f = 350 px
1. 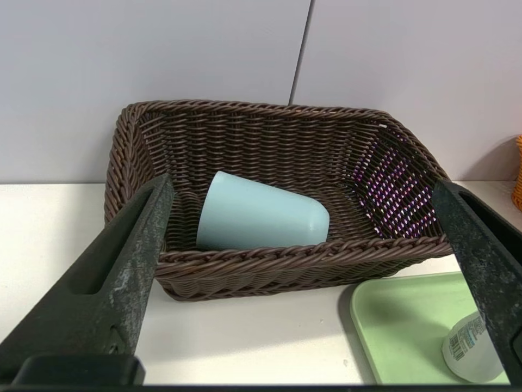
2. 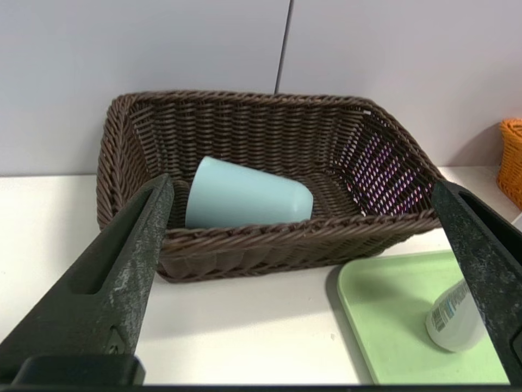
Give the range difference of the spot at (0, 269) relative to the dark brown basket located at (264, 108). -7.4 cm
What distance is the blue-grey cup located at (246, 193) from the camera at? 29.7 cm
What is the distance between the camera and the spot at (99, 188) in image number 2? 24.9 cm
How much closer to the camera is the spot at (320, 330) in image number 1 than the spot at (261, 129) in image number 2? 9.6 cm
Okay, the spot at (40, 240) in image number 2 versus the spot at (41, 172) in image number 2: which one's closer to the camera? The spot at (40, 240) in image number 2
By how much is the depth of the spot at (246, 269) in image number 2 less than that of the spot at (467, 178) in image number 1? 20.0 cm
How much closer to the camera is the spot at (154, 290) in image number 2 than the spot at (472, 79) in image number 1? 8.3 cm
